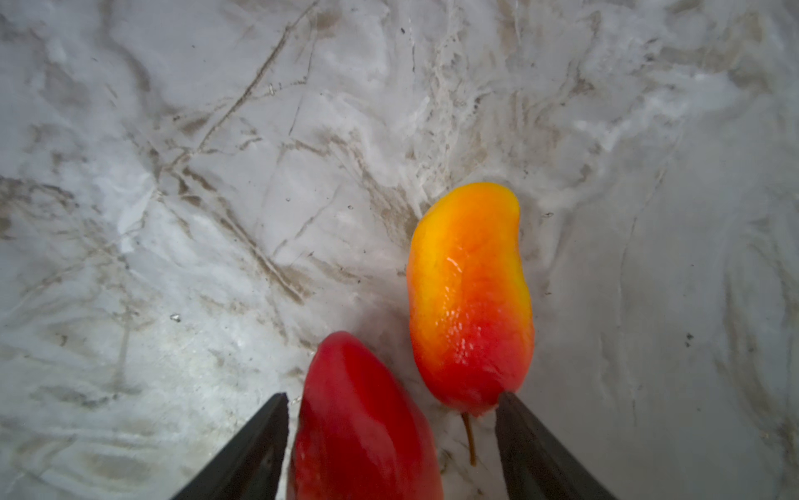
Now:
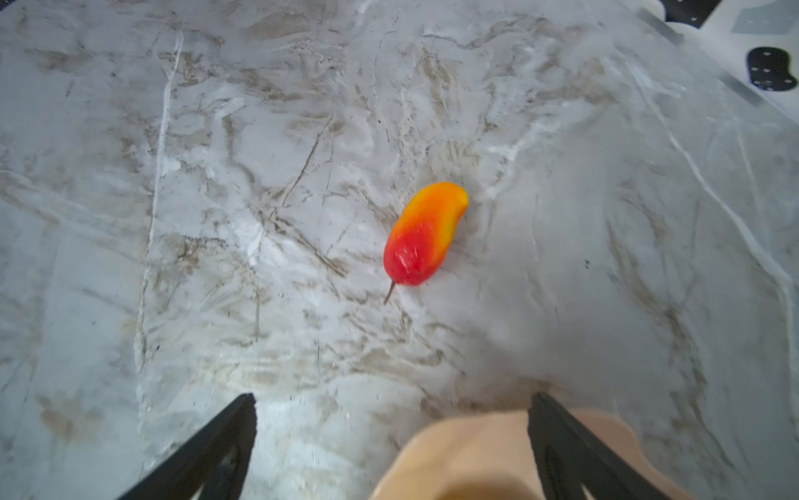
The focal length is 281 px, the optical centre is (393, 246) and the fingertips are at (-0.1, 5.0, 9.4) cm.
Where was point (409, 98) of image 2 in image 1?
[460, 2]
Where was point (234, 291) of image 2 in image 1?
[81, 296]
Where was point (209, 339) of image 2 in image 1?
[16, 384]
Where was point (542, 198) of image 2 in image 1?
[643, 224]
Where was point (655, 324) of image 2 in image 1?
[764, 444]
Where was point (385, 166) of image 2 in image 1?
[401, 115]
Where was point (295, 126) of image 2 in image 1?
[245, 2]
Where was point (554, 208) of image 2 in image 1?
[657, 243]
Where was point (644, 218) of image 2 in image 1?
[776, 282]
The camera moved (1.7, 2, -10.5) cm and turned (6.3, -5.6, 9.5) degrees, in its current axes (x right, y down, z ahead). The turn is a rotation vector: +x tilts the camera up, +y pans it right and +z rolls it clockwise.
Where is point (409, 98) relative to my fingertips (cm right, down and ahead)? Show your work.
In image 1: (460, 2)
Lens distortion: small
With the camera's turn undone = (460, 2) rotated by (-6.3, 5.6, -9.5) degrees = (446, 38)
Disparity in y = 38 - 98 = -60 px
Pixels from centre = 38 - 246 = -208 px
Depth = (focal length · move down - pixels from centre · move ahead) / disparity = (281 · 2 - (-208) · (-10.5)) / (-60) = (562 - 2184) / (-60) = -1622 / (-60) = 27.0 cm
Right of the camera ≈ 1.5 cm
Down from the camera ≈ -13.3 cm
Offset = (right, down, depth) - fingertips = (1.5, -13.3, 27.0) - (-0.1, 5.0, 9.4) = (1.6, -18.3, 17.6) cm
Is that point where the fingertips would close? no
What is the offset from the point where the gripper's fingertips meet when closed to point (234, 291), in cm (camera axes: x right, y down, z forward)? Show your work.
In image 1: (81, 296)
Lens distortion: small
With the camera's turn undone = (81, 296) rotated by (-6.3, 5.6, -9.5) degrees = (141, 368)
Disparity in x = 141 - 234 = -93 px
Pixels from centre = 141 - 393 = -252 px
Depth = (focal length · move right - pixels from centre · move ahead) / disparity = (281 · 1.7 - (-252) · (-10.5)) / (-93) = (477.7 - 2646) / (-93) = -2168.3 / (-93) = 23.3 cm
Right of the camera ≈ -13.2 cm
Down from the camera ≈ 3.5 cm
Offset = (right, down, depth) - fingertips = (-13.2, 3.5, 23.3) - (-0.1, 5.0, 9.4) = (-13.1, -1.5, 13.9) cm
Is that point where the fingertips would close? no
